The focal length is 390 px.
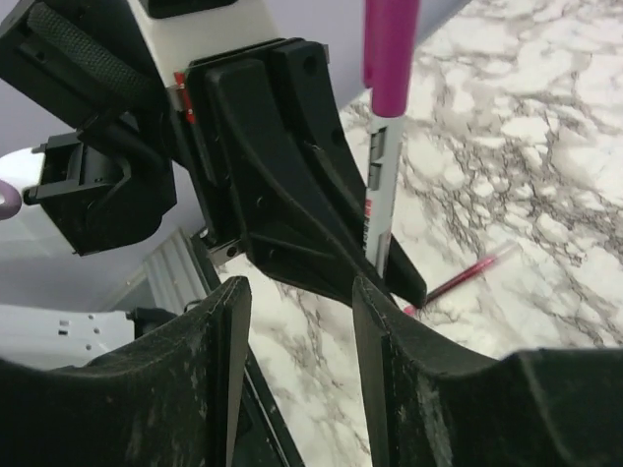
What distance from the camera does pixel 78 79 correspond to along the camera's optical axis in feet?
0.62

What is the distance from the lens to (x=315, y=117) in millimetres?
165

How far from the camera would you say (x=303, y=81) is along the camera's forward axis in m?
0.16

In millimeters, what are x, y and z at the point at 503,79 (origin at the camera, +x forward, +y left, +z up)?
(534, -269, 216)

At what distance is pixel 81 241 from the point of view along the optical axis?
0.25 meters

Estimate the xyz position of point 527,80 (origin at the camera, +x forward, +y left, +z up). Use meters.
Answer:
(0.514, -0.291, 0.207)

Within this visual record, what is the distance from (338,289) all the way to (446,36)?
24.09 inches

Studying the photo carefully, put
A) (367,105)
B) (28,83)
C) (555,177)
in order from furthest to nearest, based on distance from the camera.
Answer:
1. (367,105)
2. (555,177)
3. (28,83)

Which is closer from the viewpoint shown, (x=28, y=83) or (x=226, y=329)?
(x=226, y=329)

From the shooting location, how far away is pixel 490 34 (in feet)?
1.93

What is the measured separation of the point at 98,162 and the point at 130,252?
0.51m

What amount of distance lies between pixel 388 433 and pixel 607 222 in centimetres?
42.2

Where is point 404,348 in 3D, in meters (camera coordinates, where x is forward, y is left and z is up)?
(0.078, -0.019, -0.023)

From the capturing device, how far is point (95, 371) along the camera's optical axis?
2.42 inches

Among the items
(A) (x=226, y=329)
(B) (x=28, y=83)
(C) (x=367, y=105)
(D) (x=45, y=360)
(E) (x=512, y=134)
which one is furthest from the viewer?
(C) (x=367, y=105)

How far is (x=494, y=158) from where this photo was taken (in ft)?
1.57

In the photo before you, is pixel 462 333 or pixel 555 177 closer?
pixel 462 333

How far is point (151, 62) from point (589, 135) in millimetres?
469

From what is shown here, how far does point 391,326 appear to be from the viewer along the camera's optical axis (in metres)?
0.09

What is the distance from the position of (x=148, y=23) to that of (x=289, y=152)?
7.1cm

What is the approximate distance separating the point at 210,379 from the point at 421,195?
1.489 ft

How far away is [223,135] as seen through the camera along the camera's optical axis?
0.16 m

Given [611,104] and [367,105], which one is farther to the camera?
[367,105]
